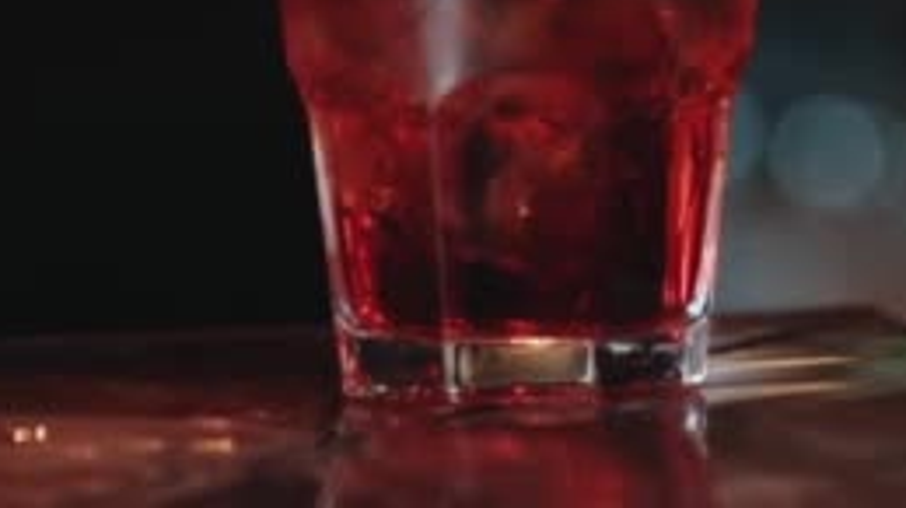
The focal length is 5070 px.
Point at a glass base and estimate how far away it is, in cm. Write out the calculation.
Location: (519, 366)
Opposite edges: (344, 369), (704, 362)
Apparent span = √((704 − 344)² + (369 − 362)²) = 360 px
True span ≈ 6.1 cm
Distance = focal length × true span ÷ apparent span = 5070 × 6.1 ÷ 360 = 85.9 cm
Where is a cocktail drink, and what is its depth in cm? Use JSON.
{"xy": [519, 92], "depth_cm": 85.8}
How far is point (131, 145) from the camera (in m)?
1.206
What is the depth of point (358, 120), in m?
0.877
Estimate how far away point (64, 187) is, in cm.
120.3
